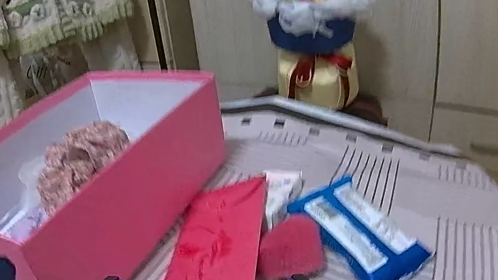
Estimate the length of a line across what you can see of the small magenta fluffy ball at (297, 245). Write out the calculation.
Physical span ≈ 5.3 cm
Edge pixels: (259, 251), (322, 242)
Apparent span = √((322 − 259)² + (251 − 242)²) = 64 px
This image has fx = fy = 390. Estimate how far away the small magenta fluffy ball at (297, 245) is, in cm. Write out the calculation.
Depth = focal length × physical span / apparent span = 390 × 5.3 / 64 = 32.3 cm
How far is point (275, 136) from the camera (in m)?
0.529
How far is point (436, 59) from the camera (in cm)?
82.9
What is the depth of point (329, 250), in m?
0.338
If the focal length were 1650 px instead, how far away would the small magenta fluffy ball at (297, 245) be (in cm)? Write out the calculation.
Depth = focal length × physical span / apparent span = 1650 × 5.3 / 64 = 136.6 cm
